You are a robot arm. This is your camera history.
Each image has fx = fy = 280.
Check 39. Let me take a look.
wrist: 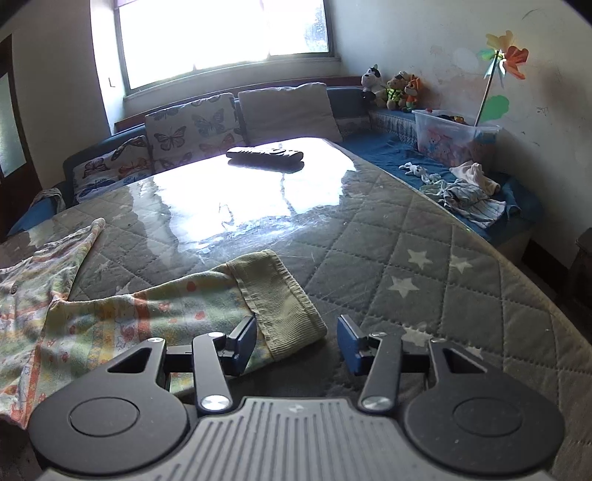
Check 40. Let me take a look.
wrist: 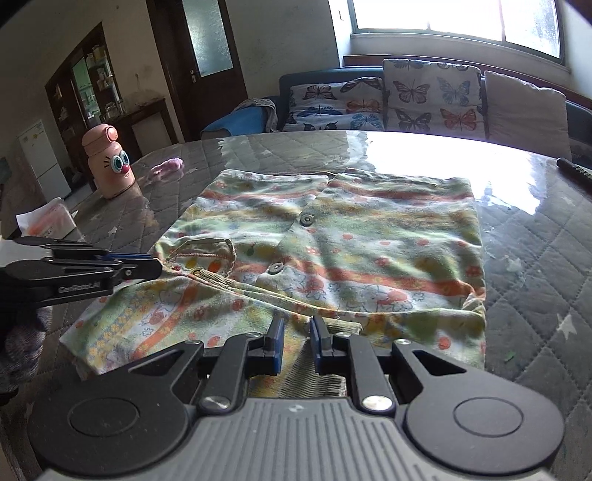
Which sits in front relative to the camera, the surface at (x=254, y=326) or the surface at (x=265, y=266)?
the surface at (x=254, y=326)

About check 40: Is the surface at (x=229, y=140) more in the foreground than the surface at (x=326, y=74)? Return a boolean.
true

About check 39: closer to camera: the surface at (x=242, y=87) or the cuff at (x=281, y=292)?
the cuff at (x=281, y=292)

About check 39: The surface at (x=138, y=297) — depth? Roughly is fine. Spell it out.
twenty centimetres

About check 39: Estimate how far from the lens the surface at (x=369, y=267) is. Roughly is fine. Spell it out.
twenty-two centimetres

